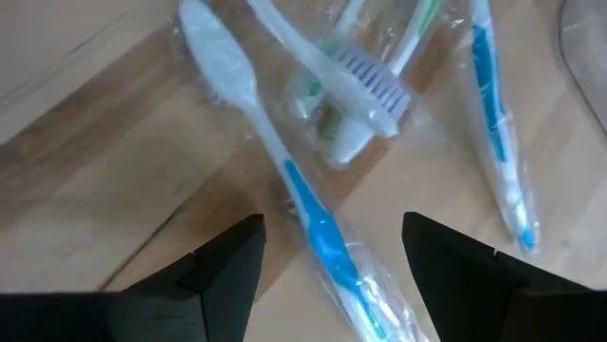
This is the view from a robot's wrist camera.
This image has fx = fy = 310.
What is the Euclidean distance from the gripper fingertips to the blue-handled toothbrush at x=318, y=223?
0.009 m
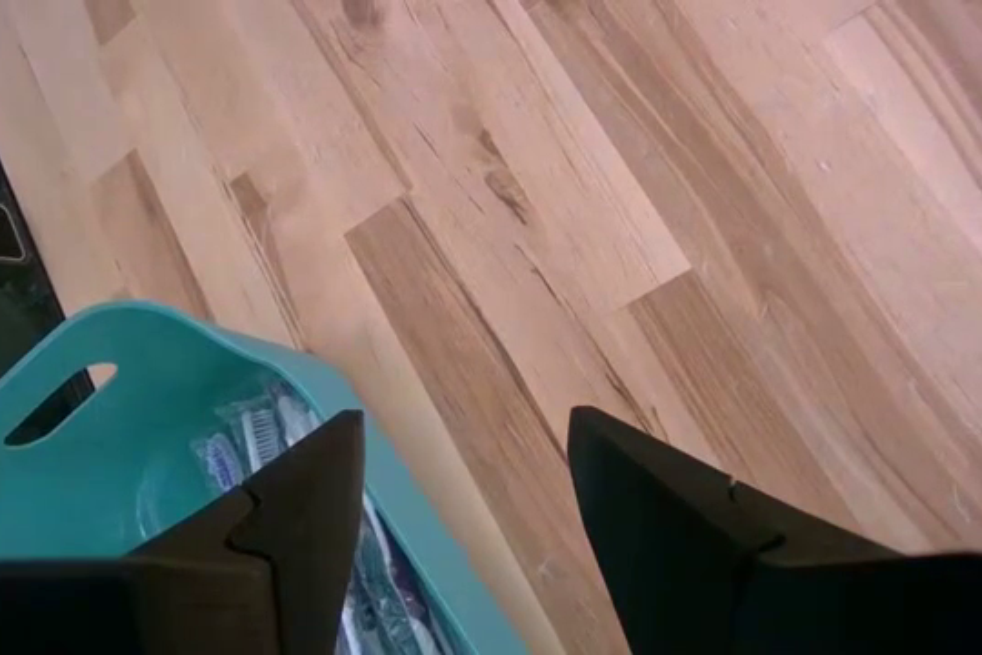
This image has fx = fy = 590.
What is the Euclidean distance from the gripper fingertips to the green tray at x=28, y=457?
0.236 m
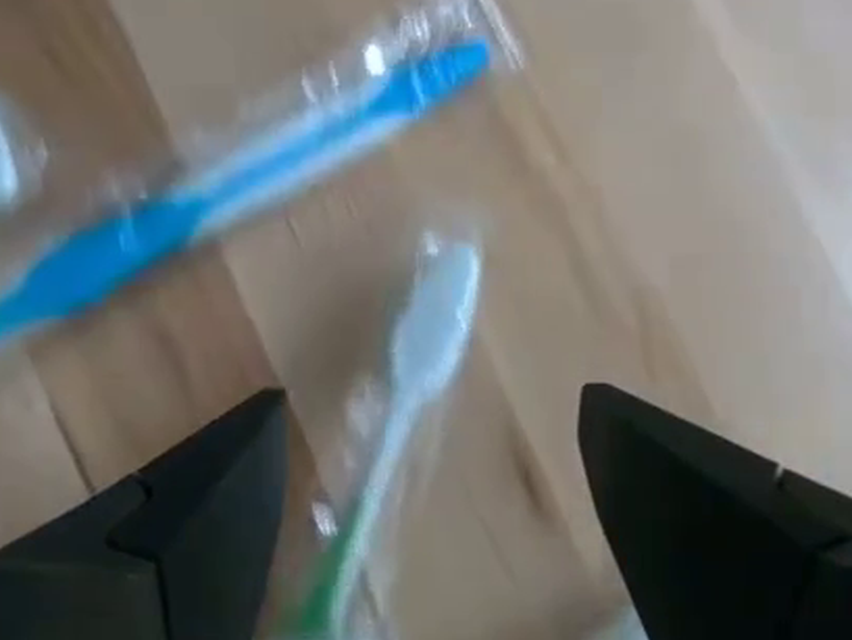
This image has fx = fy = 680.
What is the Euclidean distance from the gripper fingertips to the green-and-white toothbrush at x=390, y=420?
0.032 m
